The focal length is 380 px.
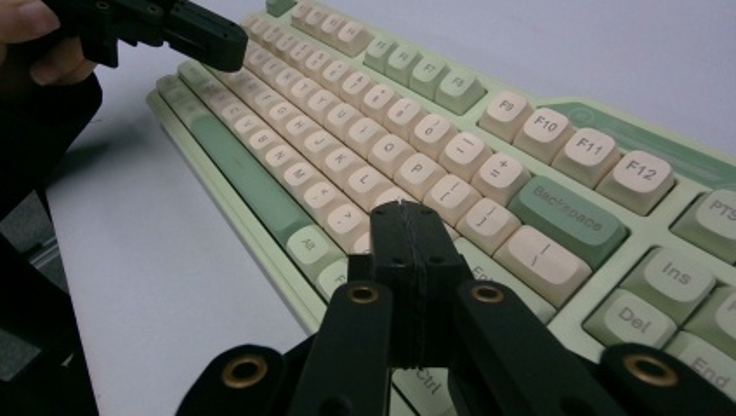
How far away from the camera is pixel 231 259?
0.198 meters

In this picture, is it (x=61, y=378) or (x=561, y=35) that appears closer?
(x=561, y=35)

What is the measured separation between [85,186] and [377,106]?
0.730 ft

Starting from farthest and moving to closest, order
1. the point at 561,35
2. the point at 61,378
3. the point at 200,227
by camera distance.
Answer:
the point at 61,378, the point at 561,35, the point at 200,227

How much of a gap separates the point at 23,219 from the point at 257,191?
153.4 cm

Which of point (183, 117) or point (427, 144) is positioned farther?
point (183, 117)

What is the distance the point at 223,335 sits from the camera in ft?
0.571

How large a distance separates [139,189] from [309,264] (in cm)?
16.5

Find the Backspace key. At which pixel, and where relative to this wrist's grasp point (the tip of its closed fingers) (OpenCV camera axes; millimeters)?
(570, 222), offset (61, -1, 17)

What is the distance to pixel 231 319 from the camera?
17.8 cm

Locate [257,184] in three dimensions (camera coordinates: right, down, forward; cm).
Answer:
(-5.4, -1.1, 18.5)

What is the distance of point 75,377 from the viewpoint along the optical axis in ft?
0.978

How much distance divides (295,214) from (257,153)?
4.9 centimetres

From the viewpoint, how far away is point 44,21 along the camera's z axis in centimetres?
19.0

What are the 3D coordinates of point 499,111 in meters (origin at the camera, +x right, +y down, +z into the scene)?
(0.057, -0.041, 0.163)

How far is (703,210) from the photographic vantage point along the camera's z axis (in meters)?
0.119

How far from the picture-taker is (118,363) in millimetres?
178

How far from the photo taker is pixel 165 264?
0.207 m
